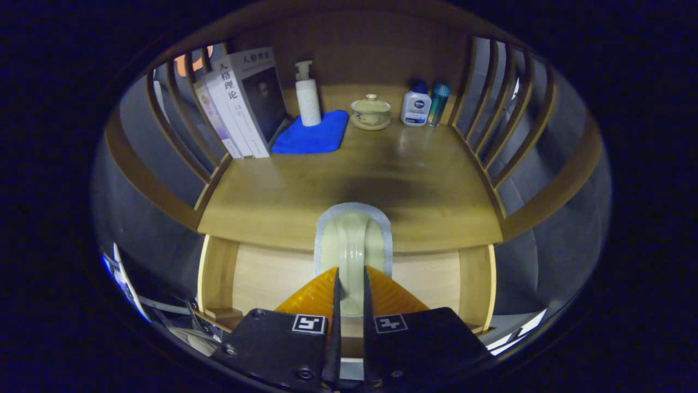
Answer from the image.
Query: Taking 10 centimetres as the threshold, is the blue cloth at <313, 136> beyond it from the camera? (yes/no)
Result: yes
Query: The blue cloth at <313, 136> from pixel <488, 214>, distance (centimeters)?
Result: 36.9
Query: Taking depth into account, what's the distance between the worktop at <425, 180> and the pale drawer handle at <353, 245> (centimeters)?
Result: 20.1
